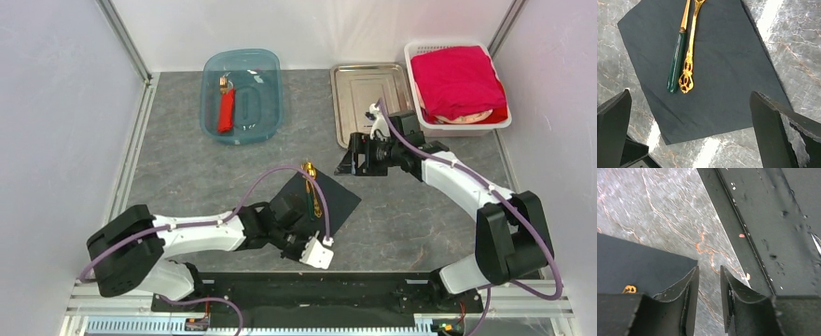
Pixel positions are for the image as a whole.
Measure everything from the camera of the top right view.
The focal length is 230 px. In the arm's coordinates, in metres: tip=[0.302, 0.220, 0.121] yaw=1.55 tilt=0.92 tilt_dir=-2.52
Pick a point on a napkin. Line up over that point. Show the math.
Napkin: pixel (733, 70)
Going straight down, the gripper lands at: (757, 70)
Offset right in the picture ~ -0.027 m
Offset up in the picture ~ -0.004 m
Picture right, in the arm's axes = (cos(yaw), sin(yaw)) = (cos(1.55), sin(1.55)) = (0.021, 1.000)
Picture up, in the arm's axes = (-sin(yaw), cos(yaw)) = (-1.000, 0.021)
Move = offset right * picture right + offset up * picture up = -0.027 * (0.021, 1.000) + (-0.004) * (-1.000, 0.021) = (0.003, -0.027) m
Target = tip + move = (0.302, 0.220) + (0.003, -0.027) = (0.305, 0.193) m
Length of the move = sqrt(0.003**2 + (-0.027)**2) = 0.027 m
Lined up to begin with (within 0.02 m)? 0.027 >= 0.02, so no
